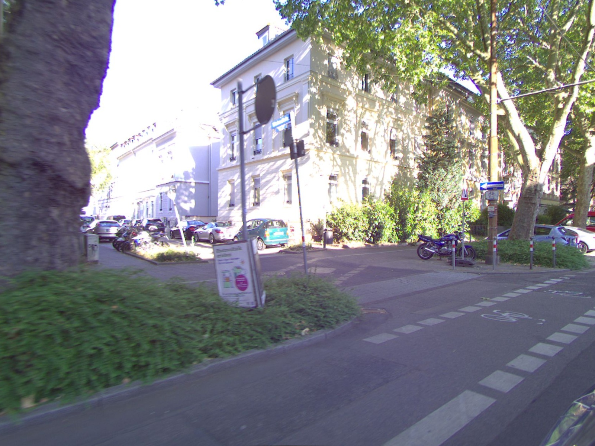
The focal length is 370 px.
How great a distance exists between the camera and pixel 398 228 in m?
21.7

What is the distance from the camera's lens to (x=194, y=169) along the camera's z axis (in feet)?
132

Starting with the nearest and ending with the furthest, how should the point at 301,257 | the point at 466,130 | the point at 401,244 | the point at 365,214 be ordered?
the point at 301,257
the point at 365,214
the point at 401,244
the point at 466,130

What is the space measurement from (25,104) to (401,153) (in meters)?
27.1

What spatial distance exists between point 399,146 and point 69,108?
1048 inches

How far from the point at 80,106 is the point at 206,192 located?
124 ft

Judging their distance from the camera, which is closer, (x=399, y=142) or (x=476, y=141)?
(x=399, y=142)

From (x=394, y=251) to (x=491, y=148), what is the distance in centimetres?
2907

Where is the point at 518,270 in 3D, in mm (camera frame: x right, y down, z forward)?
(6796, 1402, 11536)

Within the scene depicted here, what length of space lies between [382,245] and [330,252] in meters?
5.31

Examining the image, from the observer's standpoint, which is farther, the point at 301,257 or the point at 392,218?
the point at 392,218

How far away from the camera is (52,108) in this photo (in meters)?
3.85

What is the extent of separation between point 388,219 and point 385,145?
356 inches

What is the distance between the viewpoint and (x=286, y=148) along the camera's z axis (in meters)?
23.3

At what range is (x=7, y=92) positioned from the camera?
12.1ft

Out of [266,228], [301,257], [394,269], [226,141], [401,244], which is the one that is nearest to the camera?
[394,269]

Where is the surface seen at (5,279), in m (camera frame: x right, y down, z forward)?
(-2.85, 0.53, 3.54)

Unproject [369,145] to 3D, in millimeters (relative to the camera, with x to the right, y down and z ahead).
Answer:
(5061, -5214, 25878)

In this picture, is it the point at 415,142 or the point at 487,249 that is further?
the point at 415,142

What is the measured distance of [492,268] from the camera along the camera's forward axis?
1167 cm

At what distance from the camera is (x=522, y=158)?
53.5 feet

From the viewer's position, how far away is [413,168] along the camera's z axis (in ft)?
96.0

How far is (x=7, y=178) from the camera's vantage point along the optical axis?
12.1 ft
